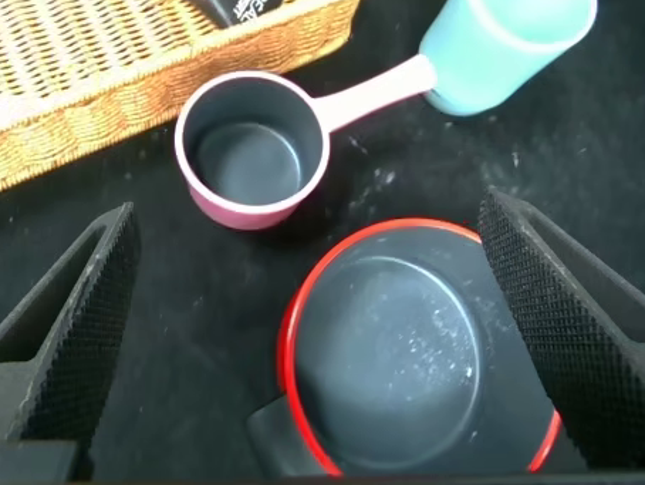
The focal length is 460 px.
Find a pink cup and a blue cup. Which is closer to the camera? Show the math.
Pink cup: pixel (255, 127), depth ~ 31.9 cm
Blue cup: pixel (516, 16), depth ~ 27.7 cm
Compare the depths: 27.7 < 31.9
Closer to the camera: blue cup
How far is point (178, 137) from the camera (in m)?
0.253
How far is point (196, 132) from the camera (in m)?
0.293
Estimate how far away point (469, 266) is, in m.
0.273
